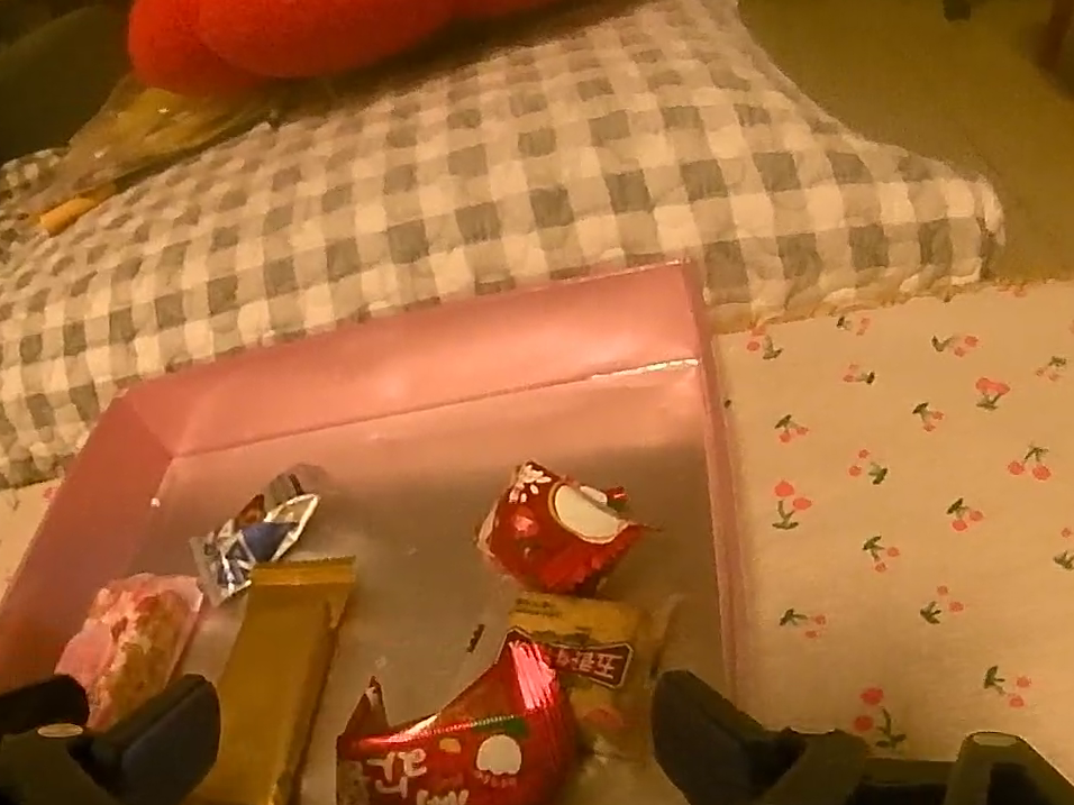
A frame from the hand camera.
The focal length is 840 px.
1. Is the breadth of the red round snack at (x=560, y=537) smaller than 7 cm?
Yes.
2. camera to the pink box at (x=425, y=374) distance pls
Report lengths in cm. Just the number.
33.5
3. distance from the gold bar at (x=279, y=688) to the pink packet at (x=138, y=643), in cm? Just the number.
5.9
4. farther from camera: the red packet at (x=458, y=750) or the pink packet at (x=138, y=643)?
pink packet
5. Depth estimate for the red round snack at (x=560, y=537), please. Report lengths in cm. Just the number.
22.0
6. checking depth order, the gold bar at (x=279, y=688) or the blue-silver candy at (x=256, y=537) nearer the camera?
gold bar
